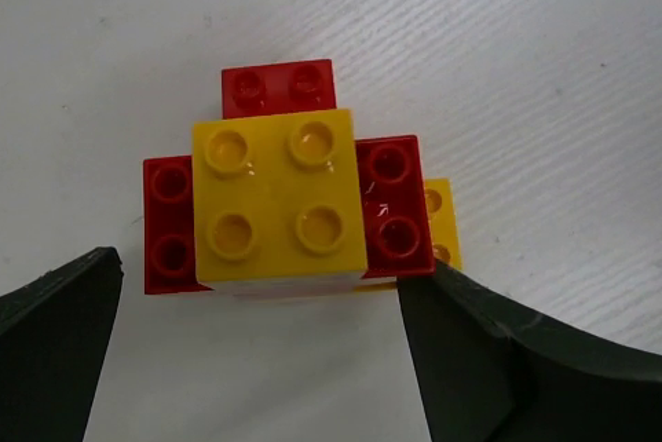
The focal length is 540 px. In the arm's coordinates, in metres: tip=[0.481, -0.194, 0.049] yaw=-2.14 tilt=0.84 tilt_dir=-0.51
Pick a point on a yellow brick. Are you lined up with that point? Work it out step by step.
Yellow brick: pixel (275, 198)
Going straight down, the gripper lands at: (254, 259)
Offset right in the picture ≈ 0.009 m
Offset up in the picture ≈ 0.019 m
Picture right, in the arm's axes = (cos(yaw), sin(yaw)) = (cos(-2.14), sin(-2.14)) = (-0.539, -0.842)
Picture up, in the arm's axes = (-sin(yaw), cos(yaw)) = (0.842, -0.539)
Move = offset right · picture right + offset up · picture up = 0.009 · (-0.539, -0.842) + 0.019 · (0.842, -0.539) = (0.011, -0.018) m
Target = tip + move = (0.481, -0.194) + (0.011, -0.018) = (0.492, -0.212) m
Distance to move = √(0.011² + (-0.018)²) = 0.021 m
Lined up (within 0.02 m)? 0.021 ≥ 0.02, so no
